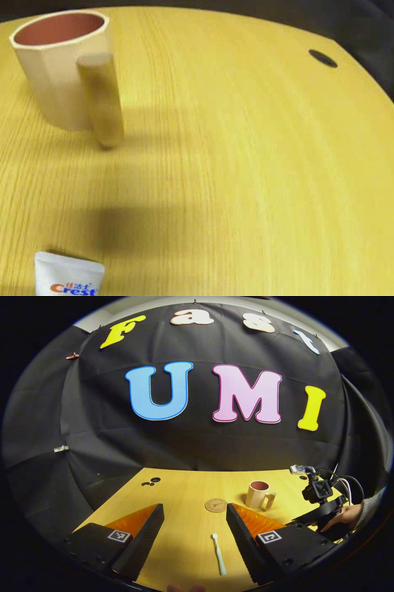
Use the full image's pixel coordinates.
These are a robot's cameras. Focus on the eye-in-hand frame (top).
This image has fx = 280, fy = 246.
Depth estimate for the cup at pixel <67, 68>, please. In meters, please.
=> 0.168
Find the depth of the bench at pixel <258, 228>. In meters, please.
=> 0.193
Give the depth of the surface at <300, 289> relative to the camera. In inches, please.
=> 6.7
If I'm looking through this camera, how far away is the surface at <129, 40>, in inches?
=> 13.0
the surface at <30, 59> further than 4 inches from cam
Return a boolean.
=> True
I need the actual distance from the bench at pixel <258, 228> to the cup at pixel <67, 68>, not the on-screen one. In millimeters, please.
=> 188
